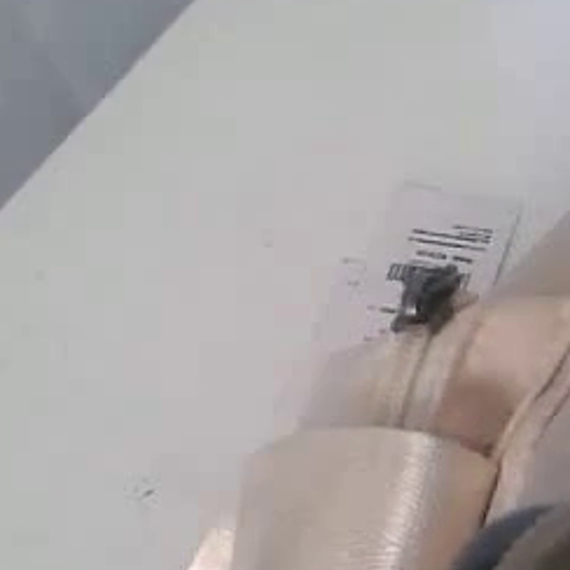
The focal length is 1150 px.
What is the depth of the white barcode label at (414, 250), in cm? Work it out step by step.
Physical size ≈ 7.6 cm
Edges: (341, 280), (519, 208)
Size in pixels = √((519 - 341)² + (280 - 208)²) = 192 px
Depth = focal length · physical size / size in pixels = 1150 · 7.6 / 192 = 45.5 cm
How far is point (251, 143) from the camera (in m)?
0.51
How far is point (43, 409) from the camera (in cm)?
43.6
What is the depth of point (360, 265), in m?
0.45
